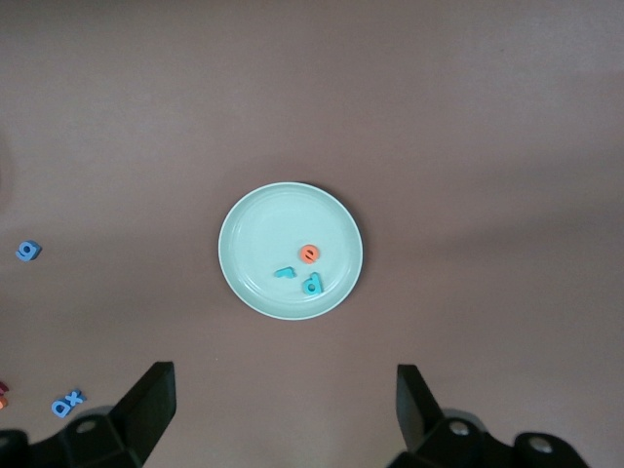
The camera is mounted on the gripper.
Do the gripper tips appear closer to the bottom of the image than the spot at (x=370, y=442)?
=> No.
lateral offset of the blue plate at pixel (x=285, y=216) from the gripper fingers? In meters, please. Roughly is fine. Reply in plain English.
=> For the fingers to line up with the blue plate at pixel (x=285, y=216), the hand should shift 0.03m left.
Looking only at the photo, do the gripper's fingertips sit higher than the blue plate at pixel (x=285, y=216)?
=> No.
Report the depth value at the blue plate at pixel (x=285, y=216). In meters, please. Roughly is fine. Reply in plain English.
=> The distance between the camera and the blue plate at pixel (x=285, y=216) comes out to 0.52m.
